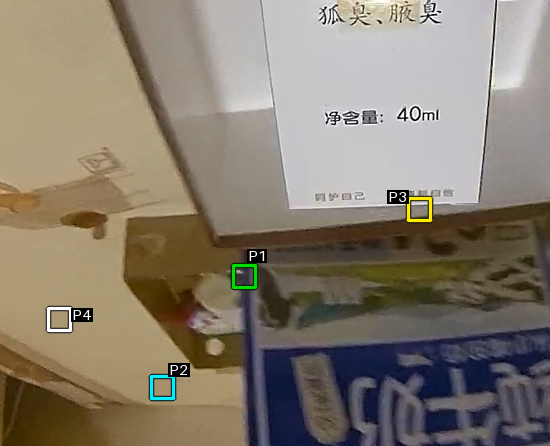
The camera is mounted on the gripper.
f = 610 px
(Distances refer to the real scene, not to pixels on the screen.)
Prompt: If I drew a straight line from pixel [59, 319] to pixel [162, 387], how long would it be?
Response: 37.9 cm.

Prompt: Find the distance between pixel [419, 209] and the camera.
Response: 41.7 cm.

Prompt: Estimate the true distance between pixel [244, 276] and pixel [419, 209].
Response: 12.8 cm.

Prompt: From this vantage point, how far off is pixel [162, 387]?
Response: 118.9 cm.

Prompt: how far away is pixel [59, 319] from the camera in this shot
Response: 86.7 cm.

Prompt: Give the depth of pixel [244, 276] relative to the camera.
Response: 42.7 cm.

